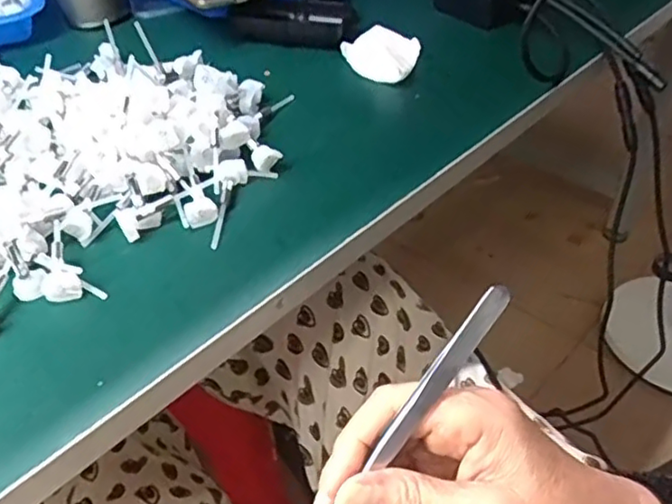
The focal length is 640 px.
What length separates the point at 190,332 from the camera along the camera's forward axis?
32.8cm

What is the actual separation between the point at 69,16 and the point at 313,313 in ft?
1.24

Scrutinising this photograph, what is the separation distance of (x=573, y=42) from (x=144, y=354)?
0.41 m

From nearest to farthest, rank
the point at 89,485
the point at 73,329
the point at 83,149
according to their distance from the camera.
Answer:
the point at 73,329, the point at 83,149, the point at 89,485

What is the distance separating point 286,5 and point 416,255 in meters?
0.84

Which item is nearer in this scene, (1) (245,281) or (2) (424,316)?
(1) (245,281)

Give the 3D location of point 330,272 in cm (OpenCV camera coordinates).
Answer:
(-0.3, 1.1, 36.2)

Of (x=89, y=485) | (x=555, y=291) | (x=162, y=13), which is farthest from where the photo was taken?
(x=555, y=291)

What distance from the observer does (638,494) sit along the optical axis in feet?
0.88

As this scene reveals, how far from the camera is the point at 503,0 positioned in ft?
1.76

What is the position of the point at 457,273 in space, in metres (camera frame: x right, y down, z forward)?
(0.254, 0.044, 1.338)

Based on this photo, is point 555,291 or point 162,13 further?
point 555,291

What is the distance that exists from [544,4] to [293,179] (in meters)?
0.26

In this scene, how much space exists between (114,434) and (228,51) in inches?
15.16

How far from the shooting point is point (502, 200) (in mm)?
1377

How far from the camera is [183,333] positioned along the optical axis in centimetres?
32.8

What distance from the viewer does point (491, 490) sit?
246 mm

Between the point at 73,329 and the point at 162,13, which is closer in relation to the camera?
the point at 73,329

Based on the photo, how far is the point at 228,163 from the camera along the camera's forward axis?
41.2 cm

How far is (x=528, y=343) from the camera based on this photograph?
3.877ft

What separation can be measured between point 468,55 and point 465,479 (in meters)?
0.39

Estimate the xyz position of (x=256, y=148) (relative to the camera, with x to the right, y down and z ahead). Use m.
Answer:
(-0.052, -0.068, 0.420)

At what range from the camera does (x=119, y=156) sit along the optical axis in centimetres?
40.4
